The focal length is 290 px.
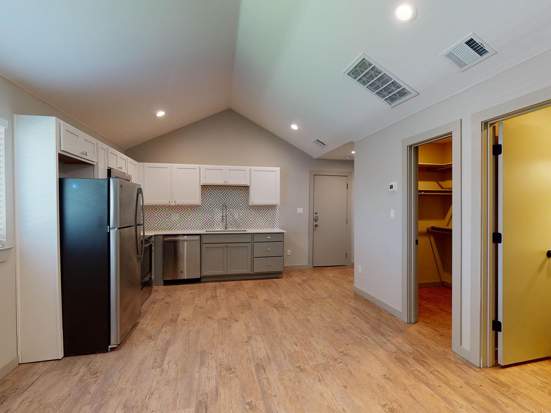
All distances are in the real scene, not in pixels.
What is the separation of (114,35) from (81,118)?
1668 mm

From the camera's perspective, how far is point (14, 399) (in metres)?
2.07

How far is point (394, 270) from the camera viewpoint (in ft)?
11.8

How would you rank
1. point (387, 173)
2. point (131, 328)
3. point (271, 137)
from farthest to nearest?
point (271, 137) > point (387, 173) > point (131, 328)

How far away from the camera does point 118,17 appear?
2.26 m

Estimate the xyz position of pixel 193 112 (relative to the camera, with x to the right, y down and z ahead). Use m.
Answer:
(-1.41, -1.63, 5.13)

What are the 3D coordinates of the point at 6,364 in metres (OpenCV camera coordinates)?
(-2.11, 1.24, 2.38)

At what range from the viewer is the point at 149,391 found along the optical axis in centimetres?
215

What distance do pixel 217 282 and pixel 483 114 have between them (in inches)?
177

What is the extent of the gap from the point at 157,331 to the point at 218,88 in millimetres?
3448

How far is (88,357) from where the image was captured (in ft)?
8.77

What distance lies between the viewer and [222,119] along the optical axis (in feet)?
19.3

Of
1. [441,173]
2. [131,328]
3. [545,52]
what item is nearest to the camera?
[545,52]

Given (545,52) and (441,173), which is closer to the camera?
(545,52)

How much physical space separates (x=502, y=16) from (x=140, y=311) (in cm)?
426

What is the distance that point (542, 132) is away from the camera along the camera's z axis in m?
2.50

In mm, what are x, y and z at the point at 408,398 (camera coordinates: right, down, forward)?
(930, 1336, 2013)

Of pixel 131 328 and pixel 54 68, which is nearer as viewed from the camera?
pixel 54 68

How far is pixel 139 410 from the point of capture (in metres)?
1.95

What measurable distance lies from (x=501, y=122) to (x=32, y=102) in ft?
13.7

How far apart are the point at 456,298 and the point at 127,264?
10.5 ft

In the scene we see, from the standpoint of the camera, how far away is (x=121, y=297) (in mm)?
2837

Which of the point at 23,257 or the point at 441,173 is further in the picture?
the point at 441,173
